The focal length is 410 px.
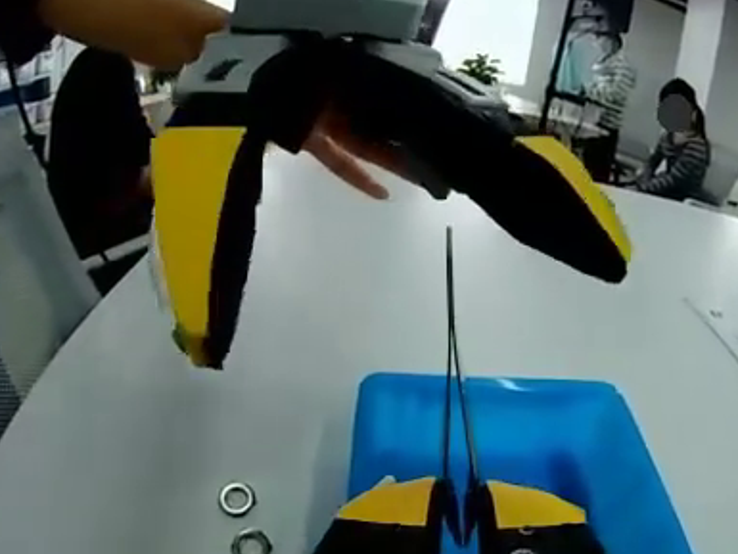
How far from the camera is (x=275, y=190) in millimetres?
544

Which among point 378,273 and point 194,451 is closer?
point 194,451

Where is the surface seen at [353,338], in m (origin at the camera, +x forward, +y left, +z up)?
(0.277, 0.011, -0.042)

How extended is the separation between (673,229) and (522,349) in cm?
48.9

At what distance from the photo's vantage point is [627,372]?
0.790ft

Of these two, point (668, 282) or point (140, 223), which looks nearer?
point (668, 282)

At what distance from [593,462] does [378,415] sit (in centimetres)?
10.8

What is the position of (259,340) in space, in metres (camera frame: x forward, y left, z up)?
(0.272, 0.077, -0.042)

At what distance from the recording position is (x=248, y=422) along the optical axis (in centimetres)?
20.9

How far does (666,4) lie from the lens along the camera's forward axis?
2.889 metres

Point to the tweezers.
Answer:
(447, 351)

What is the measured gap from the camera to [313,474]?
0.182 metres

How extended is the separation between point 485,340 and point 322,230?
0.224 m

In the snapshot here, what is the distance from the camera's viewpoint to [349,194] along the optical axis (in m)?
0.537

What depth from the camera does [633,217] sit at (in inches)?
21.73

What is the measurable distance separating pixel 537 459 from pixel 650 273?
1.068 ft

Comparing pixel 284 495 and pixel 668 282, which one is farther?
pixel 668 282

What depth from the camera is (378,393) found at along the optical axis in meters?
0.166
